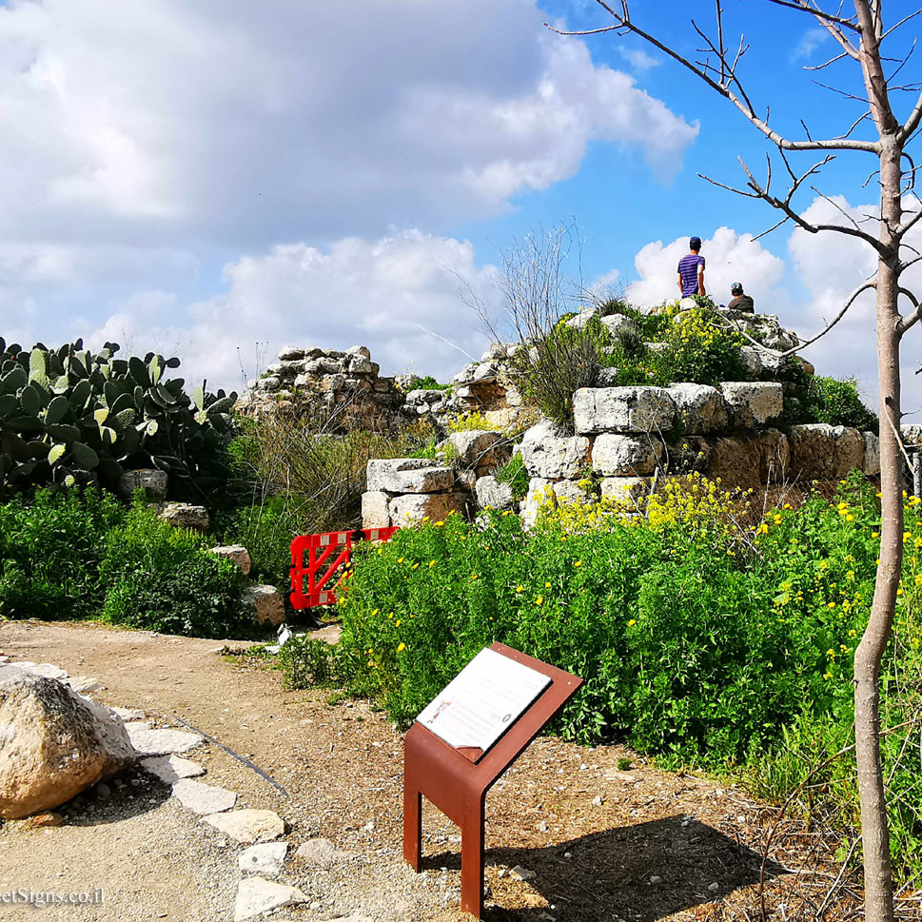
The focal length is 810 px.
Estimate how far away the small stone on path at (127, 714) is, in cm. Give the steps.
Edges: (109, 707), (143, 712)
Physical size ~ 20.8 cm
Size in the image = sqrt((143 - 109)**2 + (712 - 707)**2) = 34 px
Depth = focal length * physical size / size in the image = 810 * 20.8 / 34 = 495.5 cm
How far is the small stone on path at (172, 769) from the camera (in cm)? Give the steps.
Edges: (139, 761), (204, 772)
Physical size ~ 33.4 cm
Size in the image = sqrt((204 - 139)**2 + (772 - 761)**2) = 66 px
Depth = focal length * physical size / size in the image = 810 * 33.4 / 66 = 409.9 cm
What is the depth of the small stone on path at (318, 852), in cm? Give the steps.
Edges: (301, 844), (337, 858)
Physical size ~ 16.6 cm
Size in the image = sqrt((337 - 301)**2 + (858 - 844)**2) = 39 px
Depth = focal length * physical size / size in the image = 810 * 16.6 / 39 = 344.8 cm
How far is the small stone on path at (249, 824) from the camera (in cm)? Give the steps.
Edges: (210, 825), (282, 819)
Physical size ~ 32.3 cm
Size in the image = sqrt((282 - 210)**2 + (825 - 819)**2) = 72 px
Depth = focal length * physical size / size in the image = 810 * 32.3 / 72 = 363.4 cm
